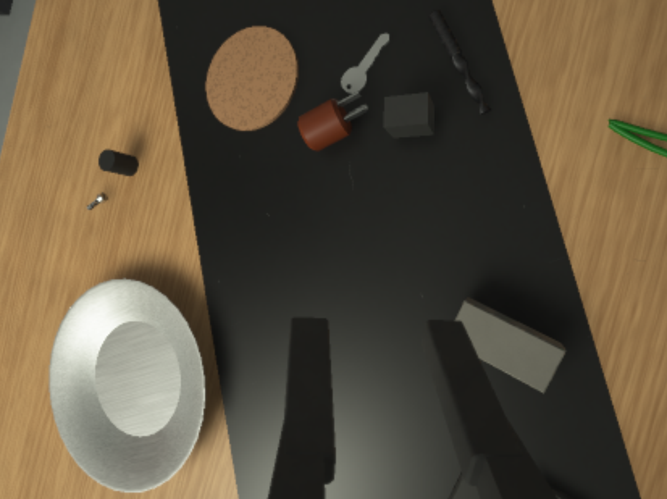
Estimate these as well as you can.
### How far from the camera would you say the plug near <328, 121> is in m? No need to be exact.
The camera is 0.31 meters from the plug near <328, 121>.

### What's the distance to the key near <360, 71> from the camera position in m? No need to be exact.
Roughly 0.33 meters from the viewpoint.

### Camera distance of the spot at <157, 359> in m? No need to be exact.
Maybe 0.39 meters.

### Tell me how far into the scene the cap near <118, 162> sits, measured from the camera. Use m. No need to be exact.
That's 0.39 meters.

### In this picture, how far from the camera is the coaster near <252, 78> in m? No need to be exact.
About 0.36 meters from the camera.

### Depth to the block near <511, 344>, please. Use m. No need to be exact.
Looks like 0.27 meters.

### depth of the spot at <620, 297>
Use m. No need to be exact.
0.27 meters from the camera.

### How far is the plate near <126, 385> from where the picture was taken in m? No need to be exact.
About 0.40 meters.

